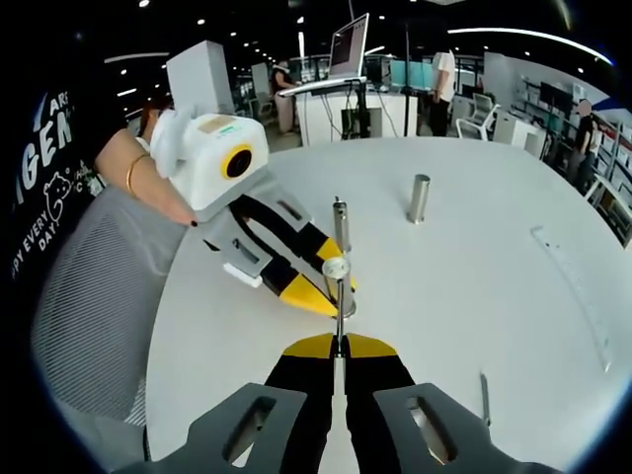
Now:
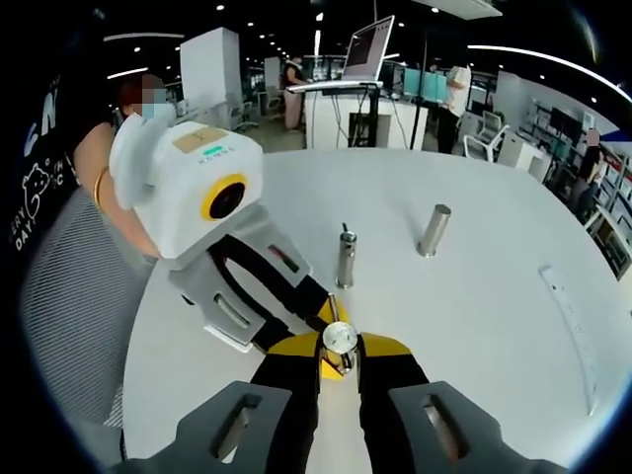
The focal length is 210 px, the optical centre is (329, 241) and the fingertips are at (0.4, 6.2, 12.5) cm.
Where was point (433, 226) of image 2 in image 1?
[417, 194]
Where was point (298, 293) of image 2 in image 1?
[301, 237]
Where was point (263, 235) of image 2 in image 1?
[272, 193]
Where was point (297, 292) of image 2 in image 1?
[300, 236]
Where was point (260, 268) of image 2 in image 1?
[270, 218]
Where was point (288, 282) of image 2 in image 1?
[293, 228]
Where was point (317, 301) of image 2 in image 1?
[317, 243]
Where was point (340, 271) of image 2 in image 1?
[337, 237]
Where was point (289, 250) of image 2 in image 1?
[294, 204]
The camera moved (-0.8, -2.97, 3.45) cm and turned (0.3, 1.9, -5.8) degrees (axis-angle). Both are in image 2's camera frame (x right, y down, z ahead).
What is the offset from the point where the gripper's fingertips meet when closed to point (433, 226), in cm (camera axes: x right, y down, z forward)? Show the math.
Match in image 1: (417, 194)
Lens distortion: too large to triangulate
Depth by eye ~ 20.6 cm
Right of the camera ~ 11.2 cm
Down from the camera ~ -1.6 cm
From the fingertips = (right, down, depth) - fingertips = (11.2, -1.6, 20.6) - (0.4, 6.2, 12.5) = (10.8, -7.8, 8.1) cm
Between the fingers? no
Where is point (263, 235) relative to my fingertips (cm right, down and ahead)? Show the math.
Match in image 1: (272, 193)
Lens distortion: too large to triangulate
Depth by eye ~ 14.2 cm
Right of the camera = (x - centre x) * depth / focal length = (263 - 329) * 14.2 / 210 = -4.5 cm
Down from the camera = (y - centre y) * depth / focal length = (235 - 241) * 14.2 / 210 = -0.4 cm
From the fingertips = (right, down, depth) - fingertips = (-4.5, -0.4, 14.2) - (0.4, 6.2, 12.5) = (-4.9, -6.6, 1.7) cm
Between the fingers? no
